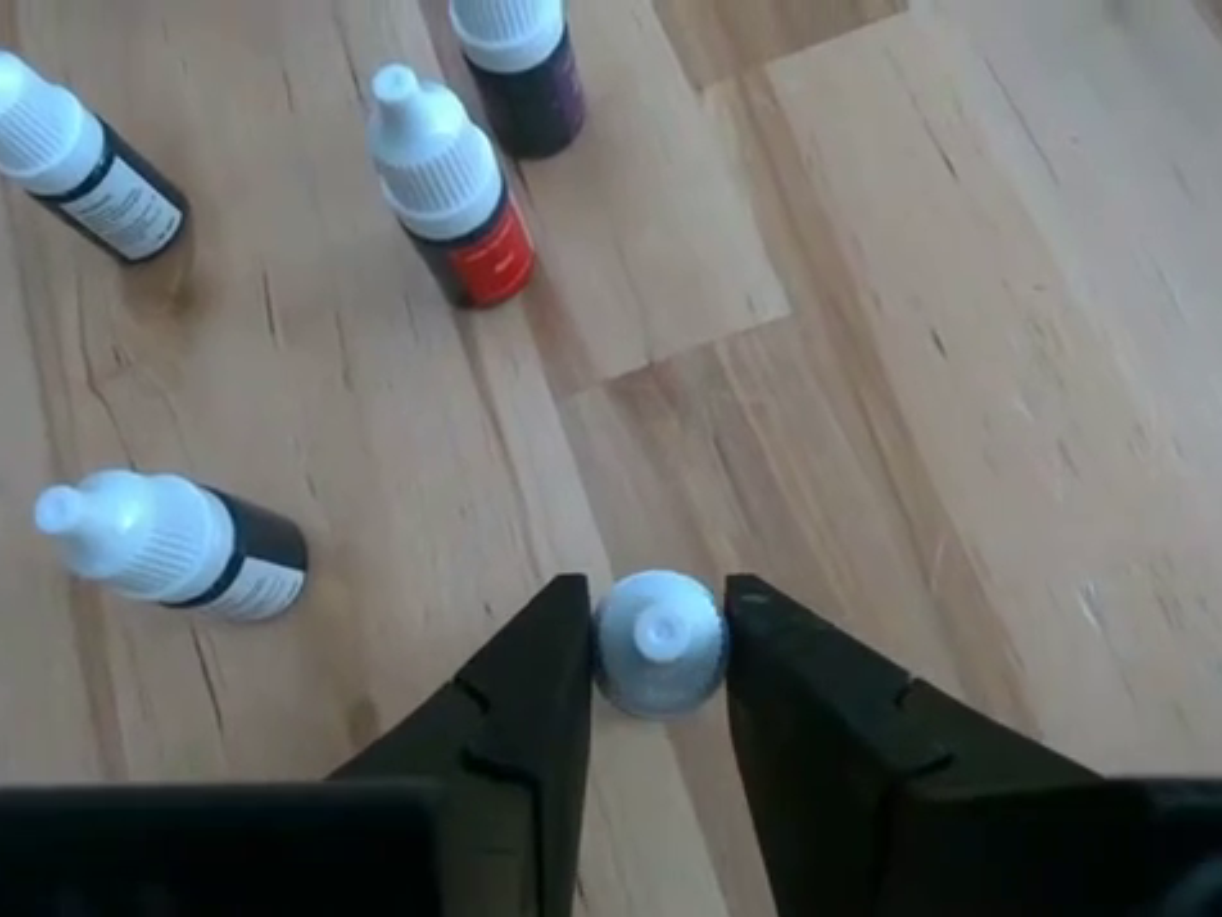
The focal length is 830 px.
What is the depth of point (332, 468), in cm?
14.7
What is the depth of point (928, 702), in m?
0.07
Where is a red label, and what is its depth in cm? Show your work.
Position in the image: (494, 265)
Opposite edges: (461, 279), (527, 234)
Size in the image = sqrt((527 - 461)^2 + (279 - 234)^2) = 80 px
True size: about 1.4 cm
Depth = focal length * true size / size in the image = 830 * 1.4 / 80 = 14.5 cm
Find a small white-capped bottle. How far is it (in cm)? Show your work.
Position in the image: (663, 640)
Opposite edges: (658, 570), (664, 717)
Size in the image = sqrt((664 - 658)^2 + (717 - 570)^2) = 147 px
True size: about 1.6 cm
Depth = focal length * true size / size in the image = 830 * 1.6 / 147 = 9.0 cm
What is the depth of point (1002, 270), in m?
0.14
